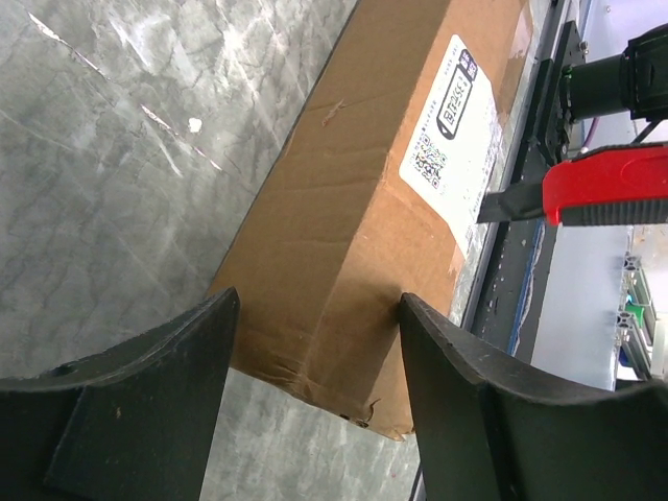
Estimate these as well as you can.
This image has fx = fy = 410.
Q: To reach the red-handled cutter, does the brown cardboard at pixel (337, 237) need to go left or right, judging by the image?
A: Right
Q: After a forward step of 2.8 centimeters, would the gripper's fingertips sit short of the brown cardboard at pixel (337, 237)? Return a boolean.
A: False
